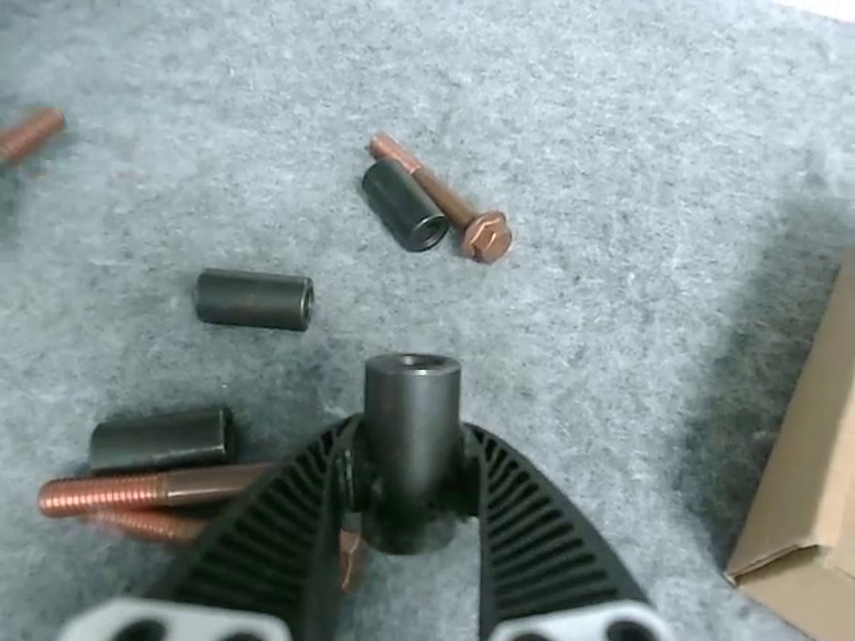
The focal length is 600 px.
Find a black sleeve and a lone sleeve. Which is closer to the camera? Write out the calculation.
Black sleeve: at (412, 393), depth ≈ 11.5 cm
Lone sleeve: at (255, 298), depth ≈ 18.3 cm
Compare the depths: 11.5 < 18.3
Answer: black sleeve
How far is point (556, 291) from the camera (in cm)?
21.2
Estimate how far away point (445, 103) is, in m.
0.27
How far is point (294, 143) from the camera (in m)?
0.24
